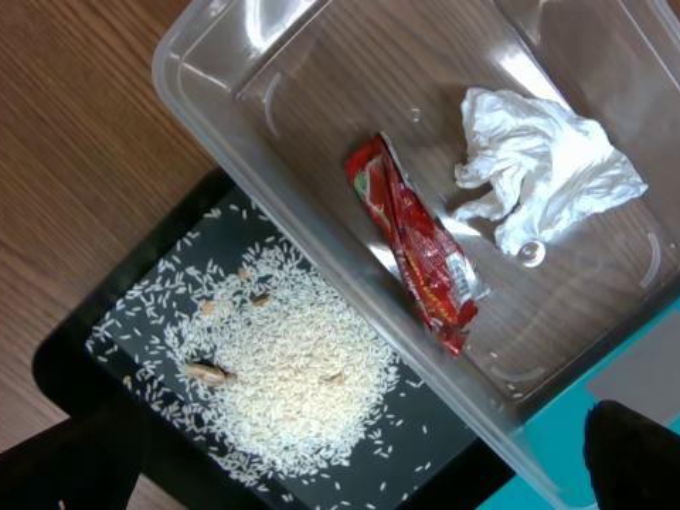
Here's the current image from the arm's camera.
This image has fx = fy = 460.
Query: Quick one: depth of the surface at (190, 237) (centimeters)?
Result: Approx. 30.6 cm
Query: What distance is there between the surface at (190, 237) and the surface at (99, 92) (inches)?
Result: Approx. 4.1 in
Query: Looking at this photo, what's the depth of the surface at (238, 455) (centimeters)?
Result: Approx. 33.7 cm
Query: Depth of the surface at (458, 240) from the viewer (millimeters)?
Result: Approx. 306 mm
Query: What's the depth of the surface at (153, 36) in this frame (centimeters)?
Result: Approx. 28.6 cm
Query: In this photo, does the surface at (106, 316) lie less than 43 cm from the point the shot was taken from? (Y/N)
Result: Y
